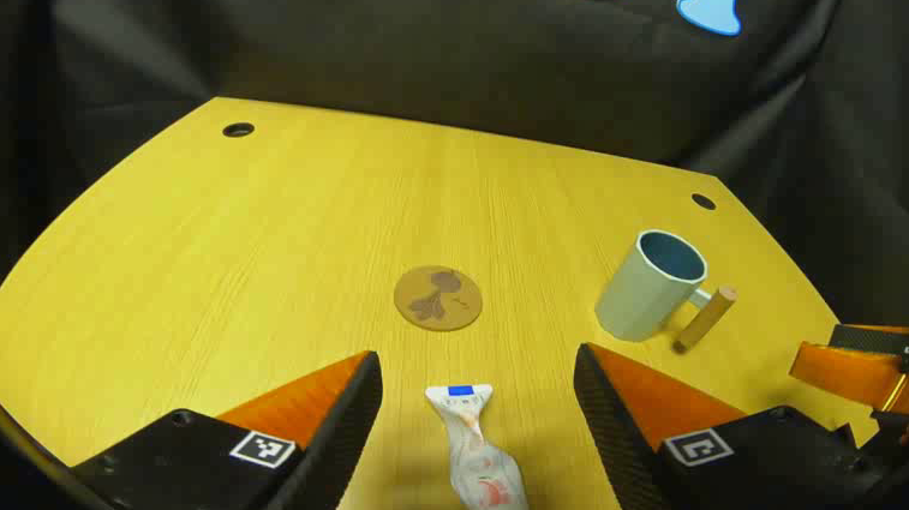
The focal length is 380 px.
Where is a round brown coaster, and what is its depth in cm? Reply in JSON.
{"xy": [436, 298], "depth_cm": 33.2}
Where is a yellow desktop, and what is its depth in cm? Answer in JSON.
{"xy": [215, 259], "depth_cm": 30.3}
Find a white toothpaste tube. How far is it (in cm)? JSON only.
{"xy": [479, 463], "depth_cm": 18.5}
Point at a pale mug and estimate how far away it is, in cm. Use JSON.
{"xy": [653, 285], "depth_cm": 27.8}
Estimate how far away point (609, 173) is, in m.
0.664
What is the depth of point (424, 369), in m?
0.268
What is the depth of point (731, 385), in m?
0.283
